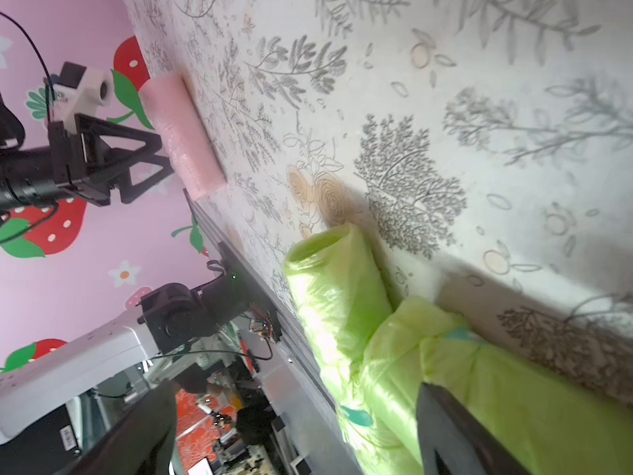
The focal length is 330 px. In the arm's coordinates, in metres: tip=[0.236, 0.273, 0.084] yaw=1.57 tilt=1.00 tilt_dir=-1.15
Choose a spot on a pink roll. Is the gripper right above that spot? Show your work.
Pink roll: pixel (164, 96)
Spot straight below the gripper: (472, 267)
Offset right in the picture ≈ -0.340 m
Offset up in the picture ≈ -0.068 m, ignoring height (the point only appears above the landing spot because of the viewpoint)
Picture right, in the arm's axes = (cos(yaw), sin(yaw)) = (cos(1.57), sin(1.57)) = (0.001, 1.000)
Picture up, in the arm's axes = (-sin(yaw), cos(yaw)) = (-1.000, 0.001)
Move = offset right × picture right + offset up × picture up = -0.340 × (0.001, 1.000) + (-0.068) × (-1.000, 0.001) = (0.068, -0.340) m
Goal = tip + move = (0.236, 0.273) + (0.068, -0.340) = (0.304, -0.067) m
Length of the move = √(0.068² + (-0.340)²) = 0.347 m
Lined up (within 0.02 m)? 0.347 ≥ 0.02, so no
